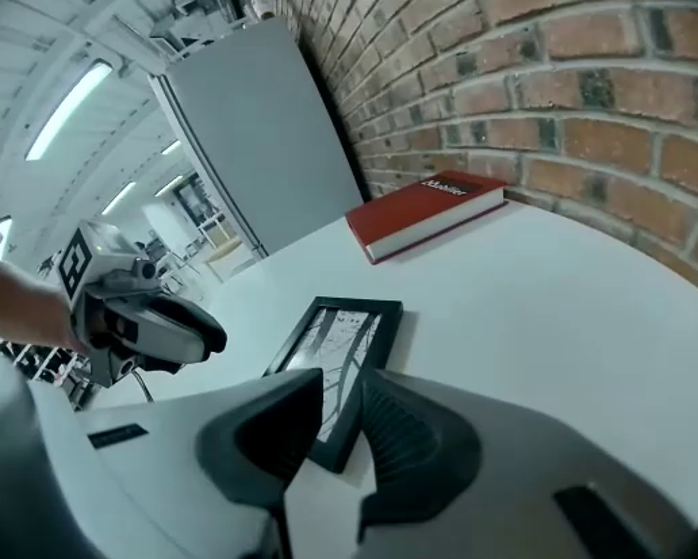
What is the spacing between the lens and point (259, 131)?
2.038ft

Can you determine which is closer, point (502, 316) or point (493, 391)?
point (493, 391)

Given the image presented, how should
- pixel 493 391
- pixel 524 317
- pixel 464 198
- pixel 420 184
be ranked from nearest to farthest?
pixel 493 391 → pixel 524 317 → pixel 464 198 → pixel 420 184

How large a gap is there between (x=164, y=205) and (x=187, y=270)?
1621mm

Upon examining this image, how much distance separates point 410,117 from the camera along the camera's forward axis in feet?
1.305

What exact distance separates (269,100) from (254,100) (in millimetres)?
56

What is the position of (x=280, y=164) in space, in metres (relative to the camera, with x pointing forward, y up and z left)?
(0.706, 0.449, 0.265)

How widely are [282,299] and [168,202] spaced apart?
17.222 ft

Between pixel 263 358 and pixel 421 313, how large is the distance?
0.195m

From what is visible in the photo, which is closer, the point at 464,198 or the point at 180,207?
the point at 464,198

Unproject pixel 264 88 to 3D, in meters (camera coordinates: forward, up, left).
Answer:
(0.545, 0.702, 0.308)

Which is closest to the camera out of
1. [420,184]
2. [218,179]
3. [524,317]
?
[524,317]

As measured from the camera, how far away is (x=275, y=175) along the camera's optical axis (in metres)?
0.720

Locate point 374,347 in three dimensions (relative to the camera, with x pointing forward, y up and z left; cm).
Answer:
(17.7, -6.0, -2.2)

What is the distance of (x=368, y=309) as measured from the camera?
8.43 inches

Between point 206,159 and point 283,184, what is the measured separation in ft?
1.052

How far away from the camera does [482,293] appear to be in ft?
0.615

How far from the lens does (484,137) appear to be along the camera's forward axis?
0.869 ft

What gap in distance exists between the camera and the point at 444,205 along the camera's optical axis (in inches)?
10.91

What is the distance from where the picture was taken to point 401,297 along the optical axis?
22.9 centimetres

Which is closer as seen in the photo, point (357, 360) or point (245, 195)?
point (357, 360)

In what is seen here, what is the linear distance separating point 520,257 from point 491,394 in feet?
0.529

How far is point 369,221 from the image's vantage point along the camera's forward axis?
1.087ft
